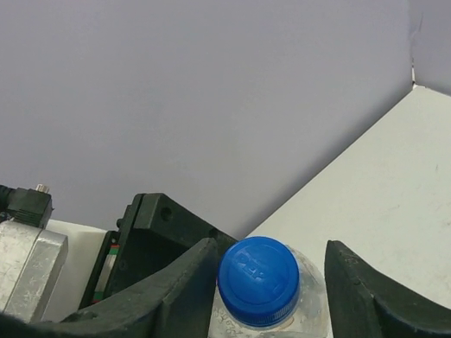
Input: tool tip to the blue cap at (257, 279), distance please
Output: 2.3 cm.
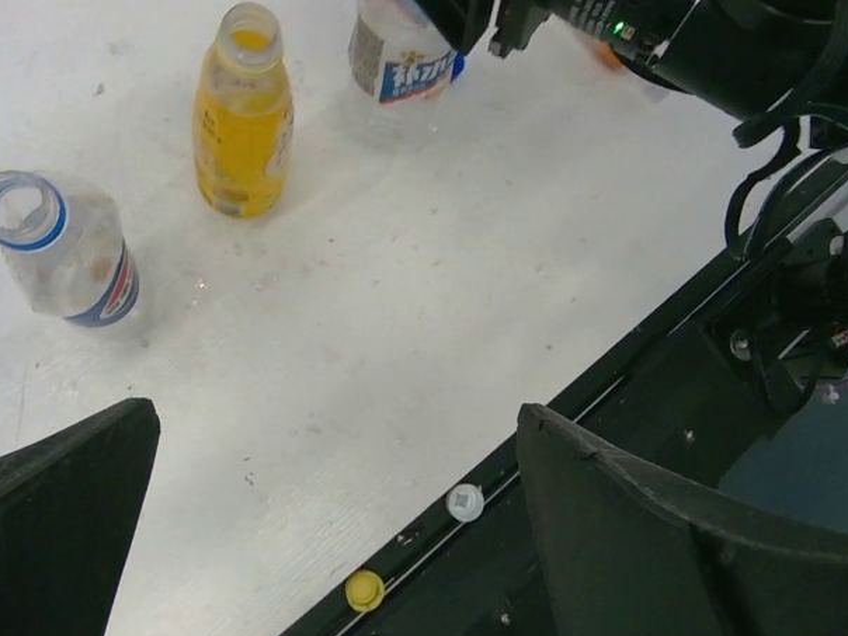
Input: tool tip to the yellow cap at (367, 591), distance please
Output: 37.6 cm.
